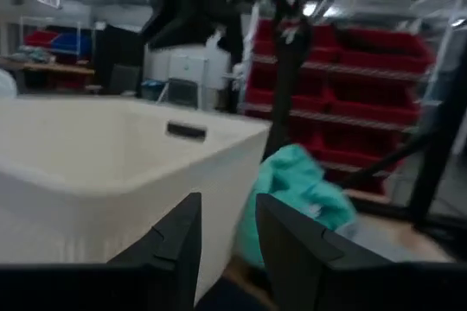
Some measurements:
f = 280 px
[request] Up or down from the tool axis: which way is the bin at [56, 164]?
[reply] For pointing at the bin at [56, 164], the required vertical shift in the gripper frame is down.
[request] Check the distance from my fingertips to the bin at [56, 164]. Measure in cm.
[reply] The distance separating the bin at [56, 164] from the fingertips is 40.7 centimeters.
